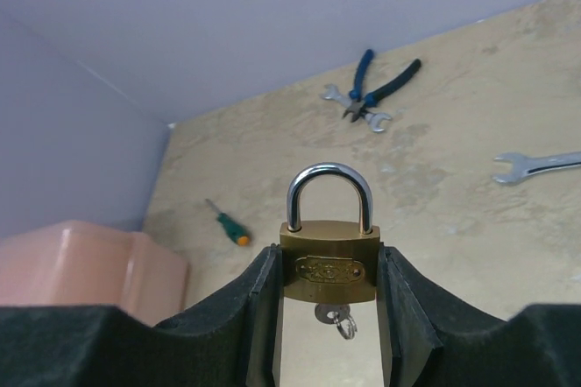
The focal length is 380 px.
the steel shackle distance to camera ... 13.0cm
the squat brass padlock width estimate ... 3.6cm
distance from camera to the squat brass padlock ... 13.5cm
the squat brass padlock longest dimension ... 5.3cm
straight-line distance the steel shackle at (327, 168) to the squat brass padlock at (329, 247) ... 2.8cm
